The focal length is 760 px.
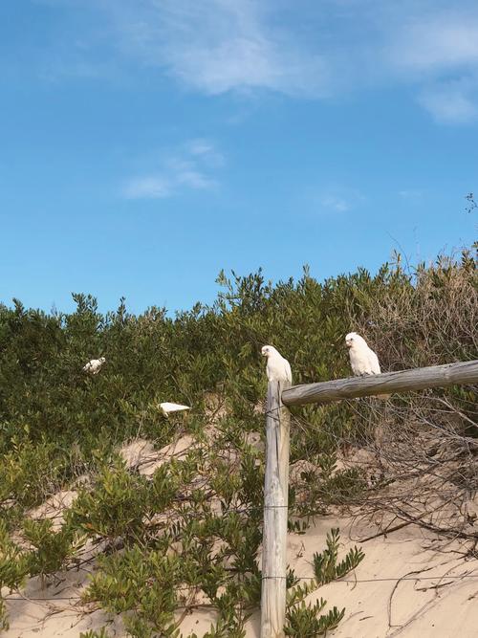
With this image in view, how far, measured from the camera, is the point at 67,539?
7.79 meters

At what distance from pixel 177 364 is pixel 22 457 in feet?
9.43

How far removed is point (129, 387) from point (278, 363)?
4.72 metres

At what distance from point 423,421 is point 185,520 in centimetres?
267

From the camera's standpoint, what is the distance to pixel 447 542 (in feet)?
24.0

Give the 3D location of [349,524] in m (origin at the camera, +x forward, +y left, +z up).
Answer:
(7.96, -1.16, -2.15)

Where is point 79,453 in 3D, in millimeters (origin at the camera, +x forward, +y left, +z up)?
(10156, 2127, -1802)

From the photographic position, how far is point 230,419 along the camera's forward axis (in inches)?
365

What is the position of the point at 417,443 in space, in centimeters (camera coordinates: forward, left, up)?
(862, -202, -141)

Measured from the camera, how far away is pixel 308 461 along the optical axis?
336 inches

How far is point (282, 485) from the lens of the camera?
6848 mm

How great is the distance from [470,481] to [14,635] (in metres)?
4.98

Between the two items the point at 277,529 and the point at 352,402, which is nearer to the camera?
the point at 277,529

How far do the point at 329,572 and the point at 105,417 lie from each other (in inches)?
193

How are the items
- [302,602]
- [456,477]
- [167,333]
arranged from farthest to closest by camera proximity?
[167,333] → [456,477] → [302,602]

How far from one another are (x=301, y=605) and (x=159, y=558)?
1.40m

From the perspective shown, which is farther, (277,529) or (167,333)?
(167,333)

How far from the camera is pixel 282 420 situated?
694 centimetres

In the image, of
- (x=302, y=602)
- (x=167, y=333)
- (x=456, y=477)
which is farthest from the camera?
(x=167, y=333)

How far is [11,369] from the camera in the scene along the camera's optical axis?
12.6 metres

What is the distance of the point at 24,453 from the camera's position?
980 centimetres

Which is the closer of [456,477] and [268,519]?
[268,519]

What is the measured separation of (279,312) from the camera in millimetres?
12133
